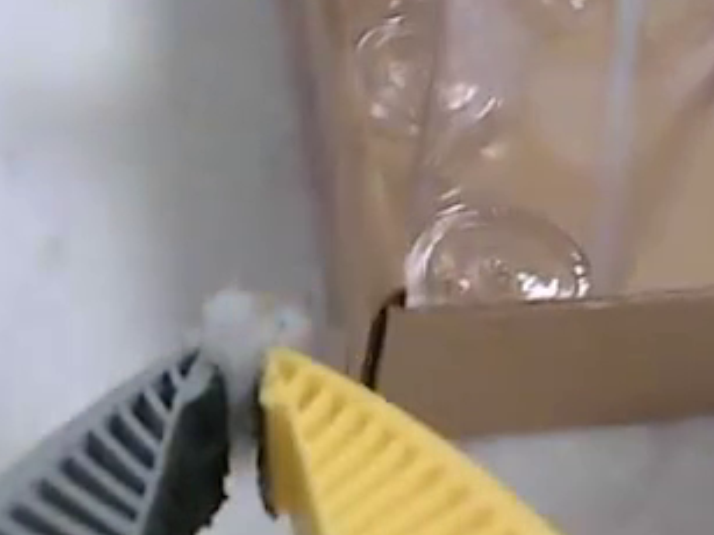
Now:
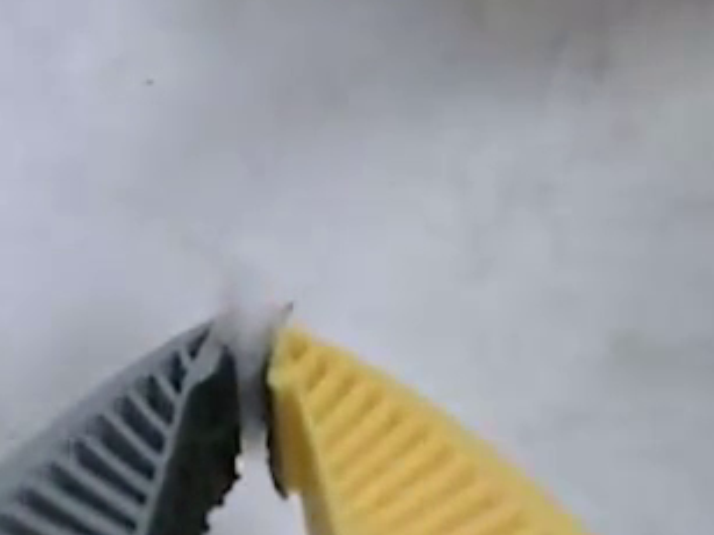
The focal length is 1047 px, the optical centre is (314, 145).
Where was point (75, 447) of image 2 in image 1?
on the gripper
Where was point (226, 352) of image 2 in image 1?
on the gripper
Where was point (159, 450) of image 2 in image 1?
on the gripper
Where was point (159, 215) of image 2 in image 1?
out of view
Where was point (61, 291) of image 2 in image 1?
out of view
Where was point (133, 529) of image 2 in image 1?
on the gripper
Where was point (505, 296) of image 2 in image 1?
out of view
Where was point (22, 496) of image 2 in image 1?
on the gripper
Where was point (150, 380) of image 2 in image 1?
on the gripper
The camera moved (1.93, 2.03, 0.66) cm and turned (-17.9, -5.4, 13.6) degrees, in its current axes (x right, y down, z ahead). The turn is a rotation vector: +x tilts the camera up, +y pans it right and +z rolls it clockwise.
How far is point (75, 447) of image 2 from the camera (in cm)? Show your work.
Match in image 1: it moves with the camera, so can't triangulate
Depth ≈ 10.8 cm
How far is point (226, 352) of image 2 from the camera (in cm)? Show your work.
Match in image 1: it moves with the camera, so can't triangulate
Depth ≈ 13.0 cm
